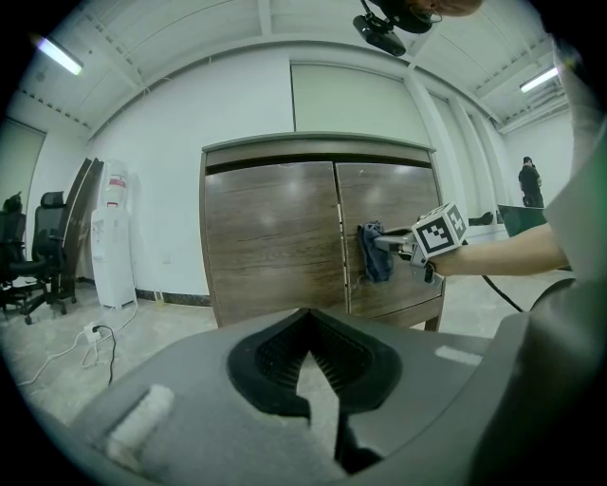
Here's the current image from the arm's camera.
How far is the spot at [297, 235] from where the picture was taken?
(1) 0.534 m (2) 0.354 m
(2)
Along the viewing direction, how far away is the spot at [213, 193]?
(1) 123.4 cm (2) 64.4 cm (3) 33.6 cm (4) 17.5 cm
(3)
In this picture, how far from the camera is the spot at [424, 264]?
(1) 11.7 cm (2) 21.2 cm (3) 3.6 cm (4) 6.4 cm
(2)
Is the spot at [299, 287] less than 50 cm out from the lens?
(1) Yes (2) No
(1)
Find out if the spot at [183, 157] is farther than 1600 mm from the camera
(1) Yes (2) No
(2)
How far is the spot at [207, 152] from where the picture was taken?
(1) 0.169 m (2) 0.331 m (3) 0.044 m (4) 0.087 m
(2)
